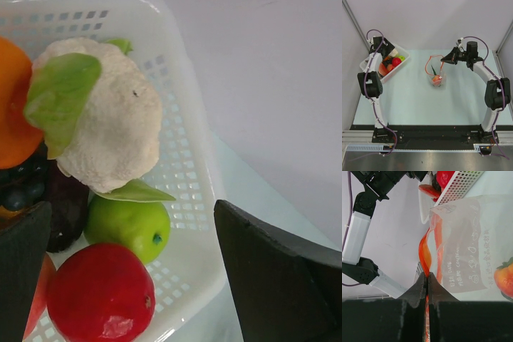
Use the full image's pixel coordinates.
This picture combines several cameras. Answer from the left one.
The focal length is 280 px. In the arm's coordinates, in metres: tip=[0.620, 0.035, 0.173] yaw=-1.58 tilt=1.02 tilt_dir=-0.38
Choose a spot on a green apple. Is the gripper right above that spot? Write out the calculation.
Green apple: at (130, 225)
Where the gripper would land: (75, 198)
Offset right in the picture ≈ 0.041 m
Offset up in the picture ≈ -0.024 m
Picture right, in the arm's axes = (cos(yaw), sin(yaw)) = (cos(-1.58), sin(-1.58)) = (-0.009, -1.000)
Picture up, in the arm's axes = (-sin(yaw), cos(yaw)) = (1.000, -0.009)
Move = offset right * picture right + offset up * picture up = 0.041 * (-0.009, -1.000) + (-0.024) * (1.000, -0.009) = (-0.024, -0.041) m
Goal = tip + move = (0.620, 0.035) + (-0.024, -0.041) = (0.596, -0.006) m
Length of the move = sqrt((-0.024)^2 + (-0.041)^2) = 0.048 m
Lined up (within 0.02 m)? 0.048 >= 0.02, so no
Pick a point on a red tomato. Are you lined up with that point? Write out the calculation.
Red tomato: at (101, 294)
Where the gripper would land: (75, 198)
Offset right in the picture ≈ -0.003 m
Offset up in the picture ≈ -0.057 m
Picture right, in the arm's axes = (cos(yaw), sin(yaw)) = (cos(-1.58), sin(-1.58)) = (-0.009, -1.000)
Picture up, in the arm's axes = (-sin(yaw), cos(yaw)) = (1.000, -0.009)
Move = offset right * picture right + offset up * picture up = -0.003 * (-0.009, -1.000) + (-0.057) * (1.000, -0.009) = (-0.057, 0.004) m
Goal = tip + move = (0.620, 0.035) + (-0.057, 0.004) = (0.563, 0.039) m
Length of the move = sqrt((-0.057)^2 + 0.004^2) = 0.057 m
Lined up (within 0.02 m)? 0.057 >= 0.02, so no
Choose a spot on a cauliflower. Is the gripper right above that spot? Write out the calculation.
Cauliflower: at (119, 128)
Where the gripper would land: (75, 198)
Offset right in the picture ≈ 0.006 m
Offset up in the picture ≈ 0.047 m
Picture right, in the arm's axes = (cos(yaw), sin(yaw)) = (cos(-1.58), sin(-1.58)) = (-0.009, -1.000)
Picture up, in the arm's axes = (-sin(yaw), cos(yaw)) = (1.000, -0.009)
Move = offset right * picture right + offset up * picture up = 0.006 * (-0.009, -1.000) + 0.047 * (1.000, -0.009) = (0.047, -0.006) m
Goal = tip + move = (0.620, 0.035) + (0.047, -0.006) = (0.667, 0.029) m
Length of the move = sqrt(0.047^2 + (-0.006)^2) = 0.047 m
Lined up (within 0.02 m)? 0.047 >= 0.02, so no
